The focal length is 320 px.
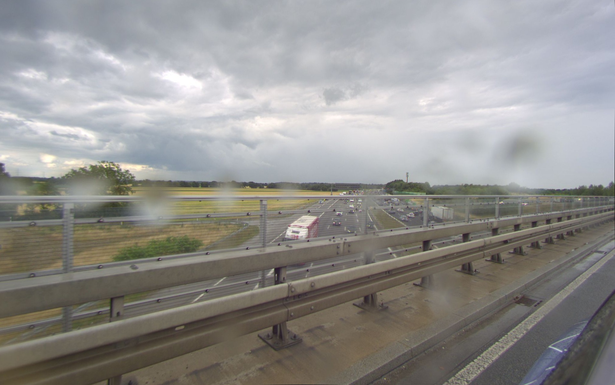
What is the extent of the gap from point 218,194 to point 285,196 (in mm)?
954

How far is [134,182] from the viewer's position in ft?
249

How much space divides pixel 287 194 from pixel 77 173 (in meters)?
81.5

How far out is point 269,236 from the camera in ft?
178

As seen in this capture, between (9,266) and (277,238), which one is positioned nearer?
(9,266)

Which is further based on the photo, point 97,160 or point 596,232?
point 97,160

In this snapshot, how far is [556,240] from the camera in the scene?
8.88 meters

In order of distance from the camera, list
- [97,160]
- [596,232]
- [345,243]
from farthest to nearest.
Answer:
[97,160]
[345,243]
[596,232]

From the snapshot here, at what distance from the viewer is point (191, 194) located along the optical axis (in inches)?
133

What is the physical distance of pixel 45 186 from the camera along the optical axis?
229 ft

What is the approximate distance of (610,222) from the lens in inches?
576

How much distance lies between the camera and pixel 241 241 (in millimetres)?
49318

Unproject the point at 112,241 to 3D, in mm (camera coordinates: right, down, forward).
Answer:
(-31339, 8253, 52156)

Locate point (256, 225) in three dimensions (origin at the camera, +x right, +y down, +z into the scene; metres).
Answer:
(-9.79, 7.37, 66.79)

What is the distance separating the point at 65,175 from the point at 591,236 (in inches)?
3447

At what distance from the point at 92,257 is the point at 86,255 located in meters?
0.97

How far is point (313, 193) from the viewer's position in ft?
14.8

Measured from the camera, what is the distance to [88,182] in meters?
67.5

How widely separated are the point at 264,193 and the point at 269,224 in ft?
1.31

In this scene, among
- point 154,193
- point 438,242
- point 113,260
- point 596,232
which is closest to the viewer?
point 154,193

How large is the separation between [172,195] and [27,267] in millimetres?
43878

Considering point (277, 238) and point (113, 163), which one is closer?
point (277, 238)

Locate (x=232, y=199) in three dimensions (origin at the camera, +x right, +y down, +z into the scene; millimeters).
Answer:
(-830, 117, 3733)
